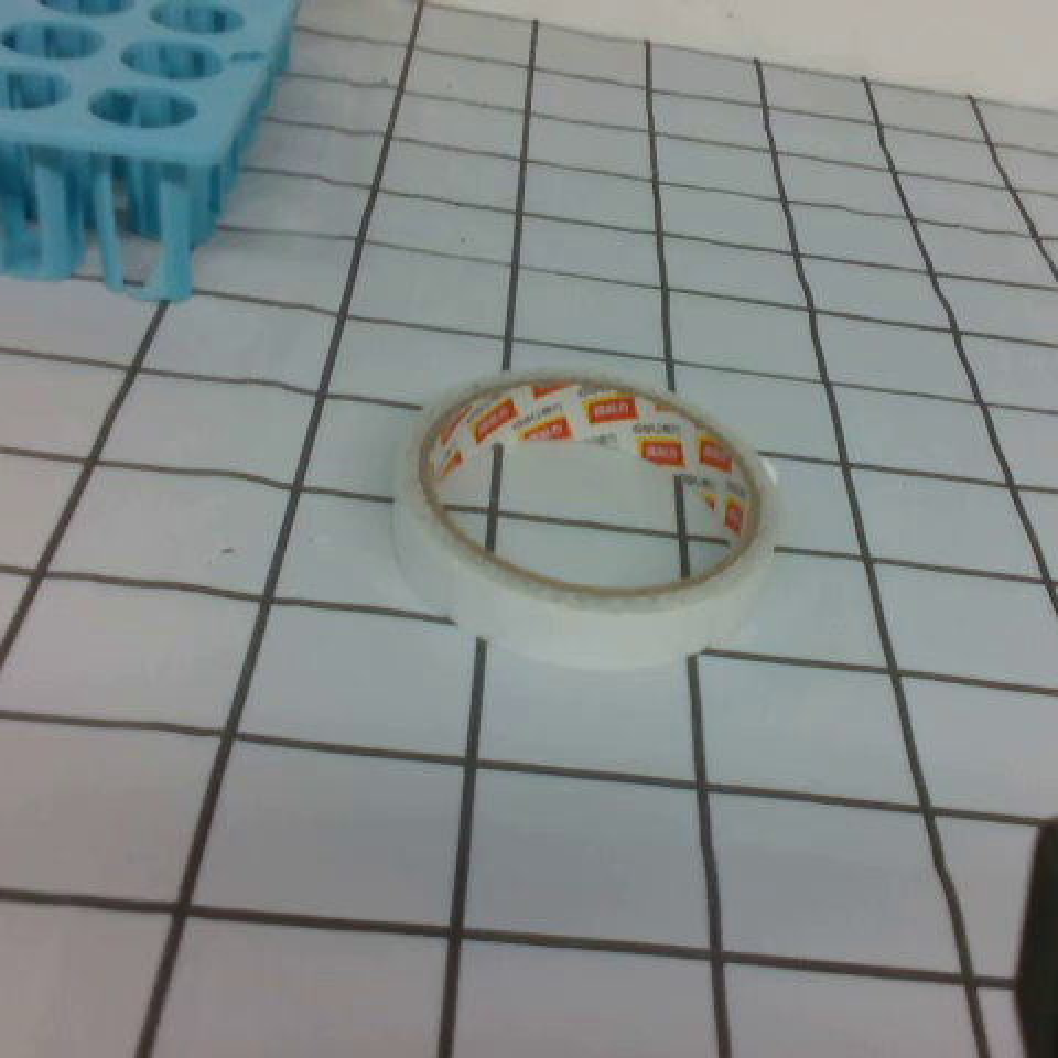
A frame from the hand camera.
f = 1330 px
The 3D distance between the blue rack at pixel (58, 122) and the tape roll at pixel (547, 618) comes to 17.7 centimetres.
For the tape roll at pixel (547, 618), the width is 8.7 centimetres.
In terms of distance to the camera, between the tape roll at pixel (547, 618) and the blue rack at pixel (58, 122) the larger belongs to the blue rack.
